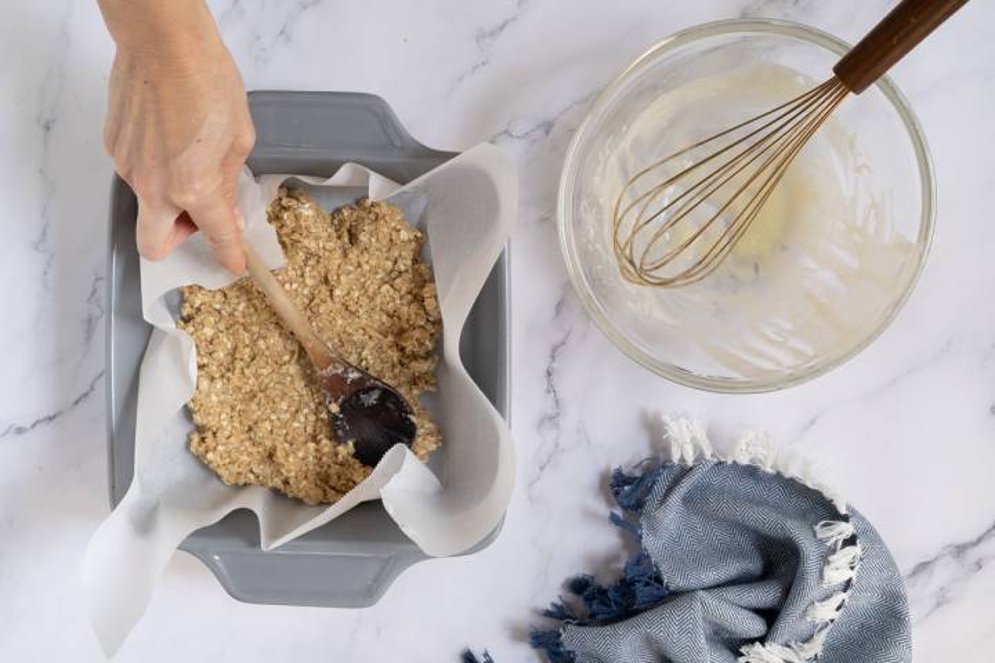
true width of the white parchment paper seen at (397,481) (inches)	9.1
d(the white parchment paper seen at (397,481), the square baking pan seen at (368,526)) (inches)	1.5
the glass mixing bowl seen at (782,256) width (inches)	8.5
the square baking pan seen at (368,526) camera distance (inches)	35.0
